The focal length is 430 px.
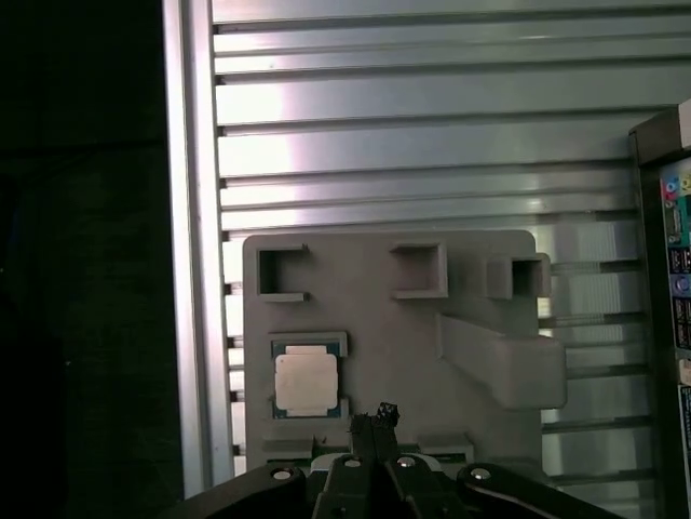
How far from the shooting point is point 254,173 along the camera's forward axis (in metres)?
0.322

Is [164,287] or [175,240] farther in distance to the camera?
[164,287]

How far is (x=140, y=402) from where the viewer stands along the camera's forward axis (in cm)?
112.7

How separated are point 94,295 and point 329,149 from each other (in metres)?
1.061

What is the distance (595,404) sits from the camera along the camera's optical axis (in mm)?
322

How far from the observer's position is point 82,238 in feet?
3.748

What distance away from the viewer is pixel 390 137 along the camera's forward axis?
0.324m

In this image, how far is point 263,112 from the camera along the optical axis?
0.323 metres

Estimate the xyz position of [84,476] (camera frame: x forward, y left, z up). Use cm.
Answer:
(112.3, 68.9, -56.0)

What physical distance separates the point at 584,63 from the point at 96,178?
118.4 centimetres

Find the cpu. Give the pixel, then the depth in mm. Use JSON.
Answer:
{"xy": [306, 380], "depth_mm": 296}

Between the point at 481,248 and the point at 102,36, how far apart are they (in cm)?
128.2

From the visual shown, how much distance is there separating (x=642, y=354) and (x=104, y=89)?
132.1 centimetres

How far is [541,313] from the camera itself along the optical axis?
0.323 meters

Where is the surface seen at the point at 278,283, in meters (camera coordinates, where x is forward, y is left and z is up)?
(0.315, 0.048, -0.014)

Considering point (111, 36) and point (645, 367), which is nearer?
point (645, 367)

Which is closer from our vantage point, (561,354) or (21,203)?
(561,354)

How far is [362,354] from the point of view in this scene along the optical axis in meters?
0.313
